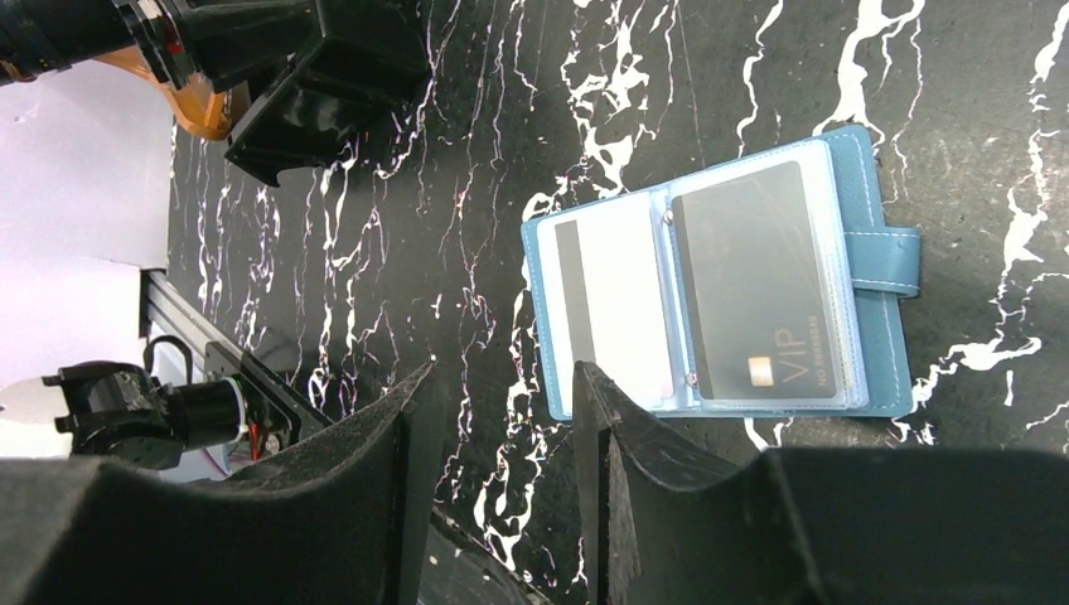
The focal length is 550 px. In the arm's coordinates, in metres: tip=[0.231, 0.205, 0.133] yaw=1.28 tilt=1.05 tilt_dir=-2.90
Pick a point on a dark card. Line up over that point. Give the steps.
Dark card: pixel (744, 233)
Spot straight below the gripper: (681, 343)
Gap right in the picture ≈ 0.028 m
Gap up in the picture ≈ 0.044 m
Picture right, in the arm's axes = (cos(yaw), sin(yaw)) = (cos(1.28), sin(1.28)) = (0.287, 0.958)
Picture up, in the arm's axes = (-sin(yaw), cos(yaw)) = (-0.958, 0.287)
Move = gap right * picture right + gap up * picture up = 0.028 * (0.287, 0.958) + 0.044 * (-0.958, 0.287) = (-0.034, 0.039) m
Target = tip + move = (0.231, 0.205) + (-0.034, 0.039) = (0.197, 0.244) m
Length of the move = sqrt((-0.034)^2 + 0.039^2) = 0.052 m
Lined up to begin with (within 0.02 m)? 0.052 >= 0.02, so no
